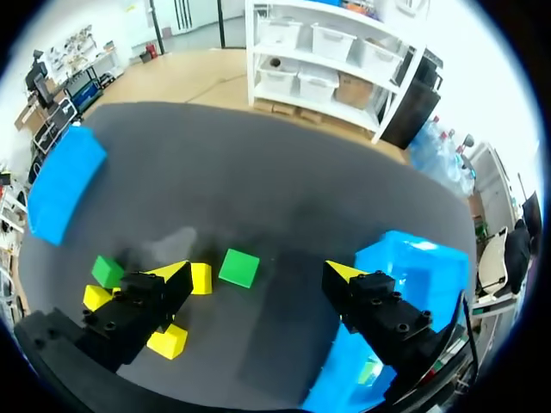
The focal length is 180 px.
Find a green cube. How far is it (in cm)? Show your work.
Pixel: (239, 266)
Endpoints: (222, 263), (255, 274)
Apparent size = sqrt((255 - 222)^2 + (274 - 263)^2) = 35 px
Actual size ≈ 3.1 cm
Distance = focal length * actual size / apparent size = 180 * 3.1 / 35 = 15.9 cm
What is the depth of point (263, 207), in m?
0.209
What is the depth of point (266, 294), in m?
0.166
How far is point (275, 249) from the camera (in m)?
0.187
